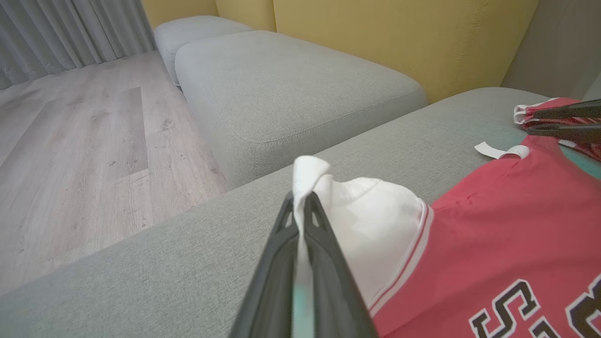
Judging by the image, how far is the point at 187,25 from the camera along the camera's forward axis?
1540 mm

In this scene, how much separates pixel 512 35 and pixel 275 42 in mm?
784

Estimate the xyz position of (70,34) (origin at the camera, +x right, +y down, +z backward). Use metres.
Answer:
(-2.405, -1.508, -2.242)

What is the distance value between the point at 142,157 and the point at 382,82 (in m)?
1.043

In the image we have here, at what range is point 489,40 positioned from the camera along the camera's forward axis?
1.816 ft

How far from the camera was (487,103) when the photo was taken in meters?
0.445

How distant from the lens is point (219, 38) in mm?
1070

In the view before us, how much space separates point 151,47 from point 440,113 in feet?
11.019

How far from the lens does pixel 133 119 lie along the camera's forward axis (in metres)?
1.320

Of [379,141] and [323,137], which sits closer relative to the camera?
[379,141]

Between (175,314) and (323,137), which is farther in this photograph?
(323,137)

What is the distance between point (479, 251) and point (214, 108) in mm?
610

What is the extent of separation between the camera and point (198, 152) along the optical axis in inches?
40.58

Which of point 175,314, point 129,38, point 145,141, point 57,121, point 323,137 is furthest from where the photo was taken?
point 129,38

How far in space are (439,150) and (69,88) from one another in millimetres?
2799

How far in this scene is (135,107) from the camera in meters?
1.451

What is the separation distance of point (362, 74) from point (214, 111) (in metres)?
0.406

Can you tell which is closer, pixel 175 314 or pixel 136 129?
pixel 175 314

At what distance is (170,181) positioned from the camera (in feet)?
2.940

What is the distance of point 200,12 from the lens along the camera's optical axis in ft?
6.667

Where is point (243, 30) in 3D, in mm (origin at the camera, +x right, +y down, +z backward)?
(-330, -868, -1320)

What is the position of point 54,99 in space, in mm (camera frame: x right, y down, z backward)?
(-1961, -635, -1726)

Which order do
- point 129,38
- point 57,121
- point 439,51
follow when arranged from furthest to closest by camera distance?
point 129,38 > point 57,121 > point 439,51
